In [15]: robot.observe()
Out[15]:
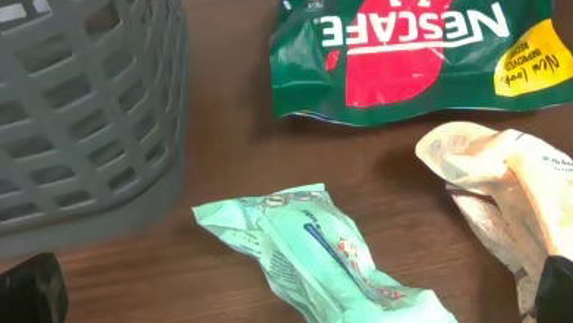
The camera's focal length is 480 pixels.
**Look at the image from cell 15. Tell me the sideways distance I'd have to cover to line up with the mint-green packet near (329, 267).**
Right by 12 millimeters.

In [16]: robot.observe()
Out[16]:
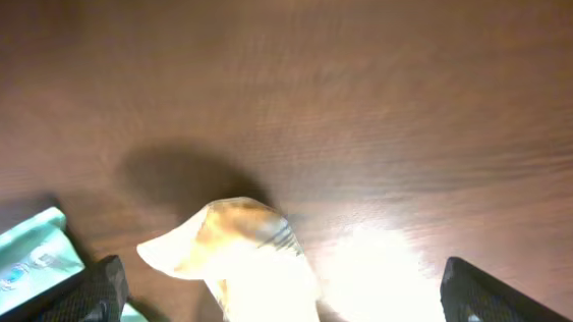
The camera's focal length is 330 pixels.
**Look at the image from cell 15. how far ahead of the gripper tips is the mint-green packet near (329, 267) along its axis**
About 92 millimeters.

